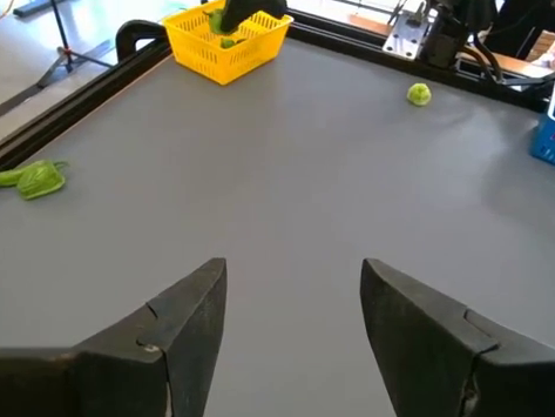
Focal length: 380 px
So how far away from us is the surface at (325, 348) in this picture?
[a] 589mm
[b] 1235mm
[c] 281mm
[c] 281mm
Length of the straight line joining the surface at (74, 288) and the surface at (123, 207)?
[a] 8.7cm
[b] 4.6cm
[a] 8.7cm
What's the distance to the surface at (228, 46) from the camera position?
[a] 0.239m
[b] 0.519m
[b] 0.519m
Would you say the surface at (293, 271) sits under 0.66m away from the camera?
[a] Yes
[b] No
[a] Yes
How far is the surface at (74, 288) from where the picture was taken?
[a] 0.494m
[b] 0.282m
[b] 0.282m
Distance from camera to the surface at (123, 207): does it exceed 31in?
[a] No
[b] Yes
[a] No
